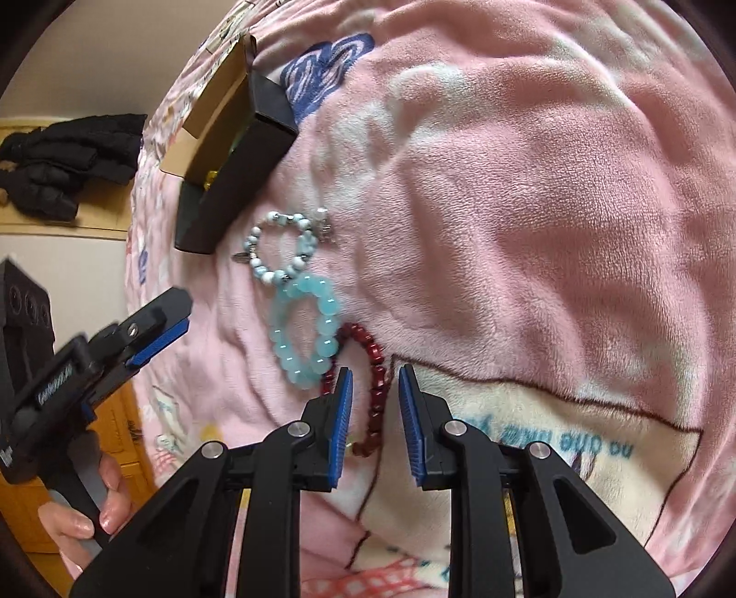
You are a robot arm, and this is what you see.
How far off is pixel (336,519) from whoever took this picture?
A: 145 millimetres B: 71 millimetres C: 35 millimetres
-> A
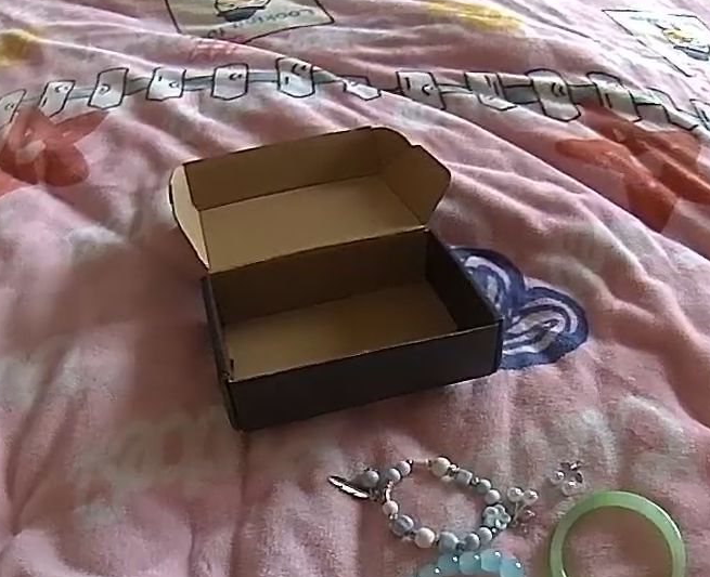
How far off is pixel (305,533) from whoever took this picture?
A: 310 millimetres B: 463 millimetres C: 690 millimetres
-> A
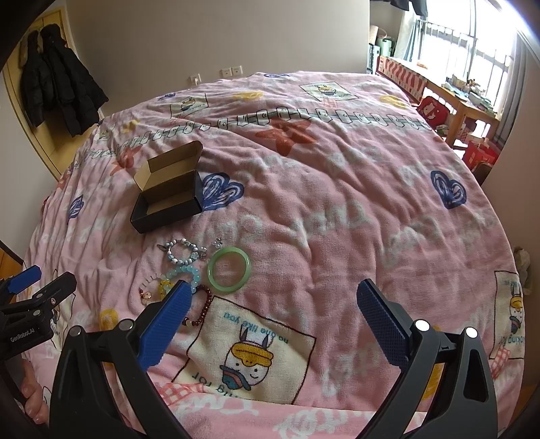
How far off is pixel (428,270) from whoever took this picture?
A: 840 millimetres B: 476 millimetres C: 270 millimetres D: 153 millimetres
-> C
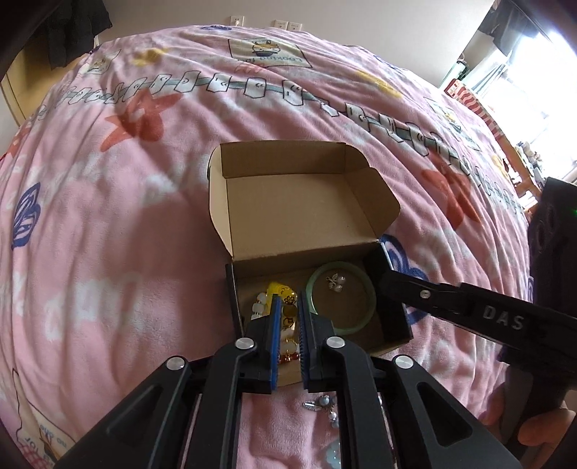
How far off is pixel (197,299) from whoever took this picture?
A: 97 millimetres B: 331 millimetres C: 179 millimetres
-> C
